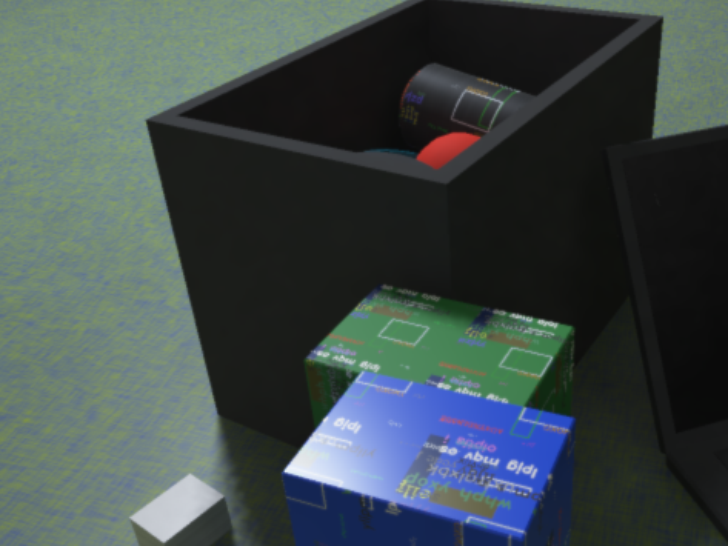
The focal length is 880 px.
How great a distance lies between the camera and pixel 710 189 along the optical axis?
542 mm

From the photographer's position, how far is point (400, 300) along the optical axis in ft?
1.40

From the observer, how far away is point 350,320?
0.41 meters

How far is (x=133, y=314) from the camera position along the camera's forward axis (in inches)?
29.71

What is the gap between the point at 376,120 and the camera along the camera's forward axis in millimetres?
684

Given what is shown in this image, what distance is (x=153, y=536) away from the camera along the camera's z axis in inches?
19.67

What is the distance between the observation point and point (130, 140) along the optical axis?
3.609 ft

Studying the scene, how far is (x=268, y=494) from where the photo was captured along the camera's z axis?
0.55 metres

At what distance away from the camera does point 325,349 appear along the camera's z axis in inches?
15.61
